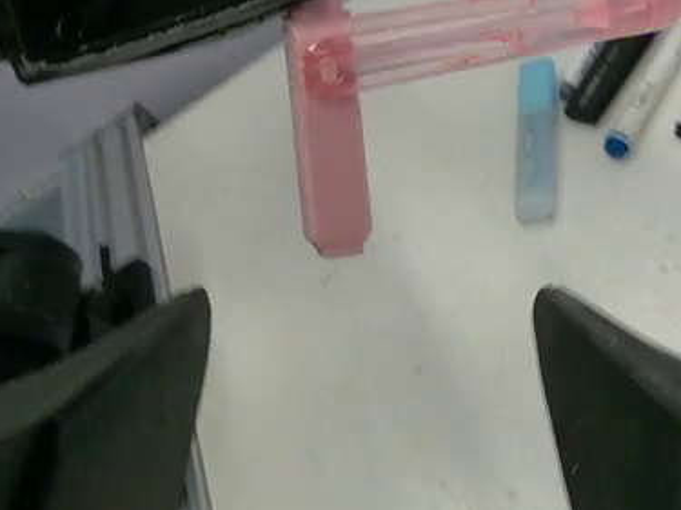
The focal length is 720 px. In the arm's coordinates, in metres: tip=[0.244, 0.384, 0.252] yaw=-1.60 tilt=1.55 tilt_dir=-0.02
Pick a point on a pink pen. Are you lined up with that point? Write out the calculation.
Pink pen: pixel (340, 55)
Where the gripper would land if lowered straight down: (371, 269)
Offset right in the image ≈ 0.013 m (measured in the arm's xy plane; from this camera angle, the point appears left of the landing spot)
Offset up in the image ≈ 0.018 m
Image right, in the arm's axes = (cos(yaw), sin(yaw)) = (cos(-1.60), sin(-1.60)) = (-0.029, -1.000)
Image up, in the arm's axes = (-sin(yaw), cos(yaw)) = (1.000, -0.029)
Move = offset right · image right + offset up · image up = 0.013 · (-0.029, -1.000) + 0.018 · (1.000, -0.029) = (0.018, -0.014) m
Target = tip + move = (0.244, 0.384) + (0.018, -0.014) = (0.262, 0.370) m
Length of the move = √(0.018² + (-0.014)²) = 0.023 m
Lined up (within 0.02 m)? 0.023 ≥ 0.02, so no
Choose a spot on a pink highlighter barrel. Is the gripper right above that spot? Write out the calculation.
Pink highlighter barrel: pixel (329, 122)
Where the gripper would land if lowered straight down: (371, 269)
Offset right in the image ≈ 0.007 m (measured in the arm's xy plane; from this camera angle, the point appears left of the landing spot)
Offset up in the image ≈ 0.012 m
Image right, in the arm's axes = (cos(yaw), sin(yaw)) = (cos(-1.60), sin(-1.60)) = (-0.029, -1.000)
Image up, in the arm's axes = (-sin(yaw), cos(yaw)) = (1.000, -0.029)
Move = offset right · image right + offset up · image up = 0.007 · (-0.029, -1.000) + 0.012 · (1.000, -0.029) = (0.012, -0.007) m
Target = tip + move = (0.244, 0.384) + (0.012, -0.007) = (0.256, 0.377) m
Length of the move = √(0.012² + (-0.007)²) = 0.014 m
Lined up (within 0.02 m)? 0.014 < 0.02, so yes
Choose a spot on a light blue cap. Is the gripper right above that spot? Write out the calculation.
Light blue cap: pixel (538, 80)
Where the gripper would land if lowered straight down: (371, 269)
Offset right in the image ≈ 0.007 m
Offset up in the image ≈ 0.259 m
Image right, in the arm's axes = (cos(yaw), sin(yaw)) = (cos(-1.60), sin(-1.60)) = (-0.029, -1.000)
Image up, in the arm's axes = (-sin(yaw), cos(yaw)) = (1.000, -0.029)
Move = offset right · image right + offset up · image up = 0.007 · (-0.029, -1.000) + 0.259 · (1.000, -0.029) = (0.259, -0.015) m
Target = tip + move = (0.244, 0.384) + (0.259, -0.015) = (0.503, 0.369) m
Length of the move = √(0.259² + (-0.015)²) = 0.259 m
Lined up (within 0.02 m)? 0.259 ≥ 0.02, so no
